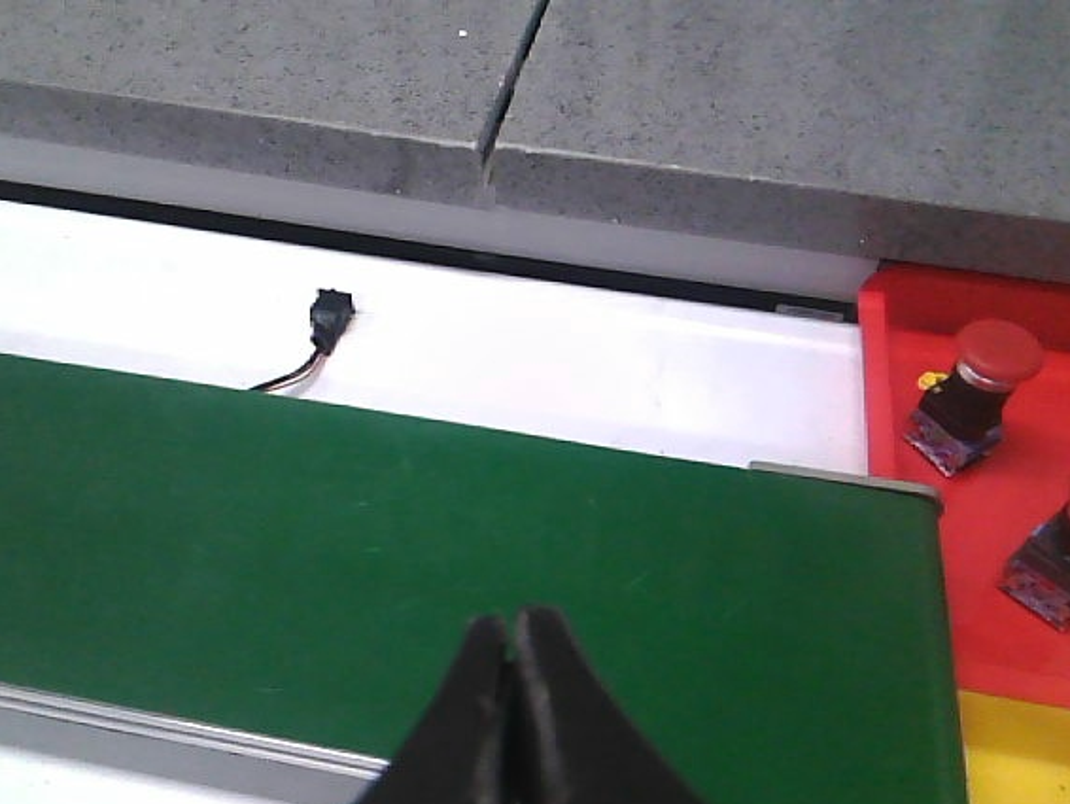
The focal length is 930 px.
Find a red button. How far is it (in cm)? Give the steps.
Pixel: (999, 350)
Endpoints: (959, 352), (1042, 352)
Span in pixels = 1042 − 959 = 83 px
Real span ≈ 3.7 cm
Distance = focal length × real span / span in pixels = 930 × 3.7 / 83 = 41.5 cm
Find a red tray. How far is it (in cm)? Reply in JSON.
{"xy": [1059, 417], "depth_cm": 50.3}
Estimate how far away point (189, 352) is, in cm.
52.8
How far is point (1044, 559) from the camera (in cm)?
40.8
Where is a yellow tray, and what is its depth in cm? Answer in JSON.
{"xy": [1042, 761], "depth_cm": 38.3}
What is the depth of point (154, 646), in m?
0.343
